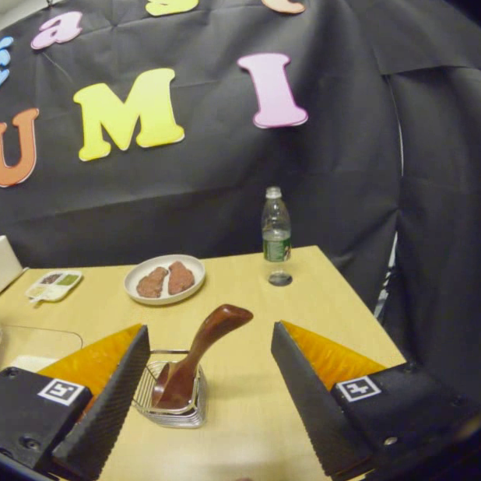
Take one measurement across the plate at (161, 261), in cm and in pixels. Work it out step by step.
True size ≈ 19.7 cm
Edge pixels: (125, 288), (205, 271)
Apparent size = √((205 − 125)² + (288 − 271)²) = 82 px
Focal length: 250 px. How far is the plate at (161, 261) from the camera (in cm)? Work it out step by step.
Distance = focal length × true size / apparent size = 250 × 19.7 / 82 = 60.1 cm
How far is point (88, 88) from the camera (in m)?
0.642
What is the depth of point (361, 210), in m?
0.717
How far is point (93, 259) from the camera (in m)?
0.788
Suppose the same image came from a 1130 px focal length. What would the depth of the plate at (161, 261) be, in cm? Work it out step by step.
Distance = focal length × true size / apparent size = 1130 × 19.7 / 82 = 271.5 cm
